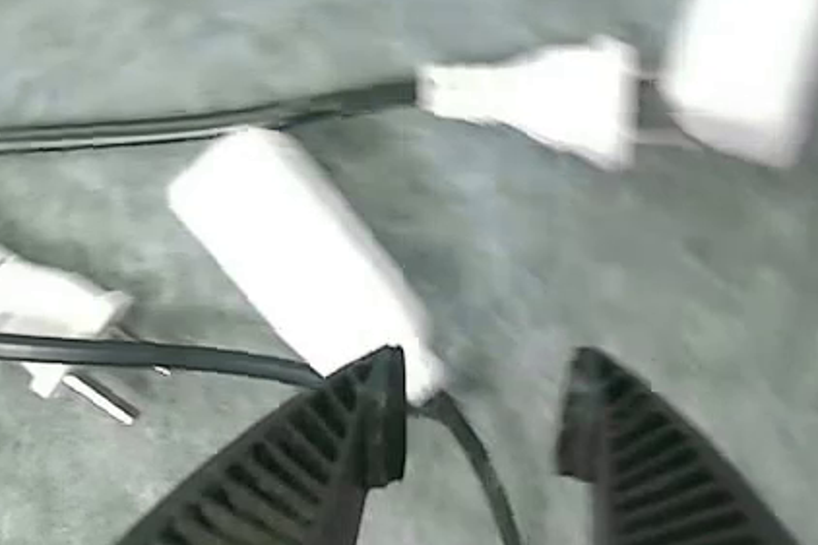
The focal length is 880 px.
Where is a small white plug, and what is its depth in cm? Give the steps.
Pixel: (570, 96)
Opposite edges: (419, 103), (634, 103)
Size in pixels = 634 - 419 = 215 px
Physical size ≈ 4.4 cm
Distance from the camera = focal length × physical size / size in pixels = 880 × 4.4 / 215 = 18.0 cm
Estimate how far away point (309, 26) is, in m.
0.184
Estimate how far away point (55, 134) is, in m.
0.184
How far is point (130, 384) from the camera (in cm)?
18.6
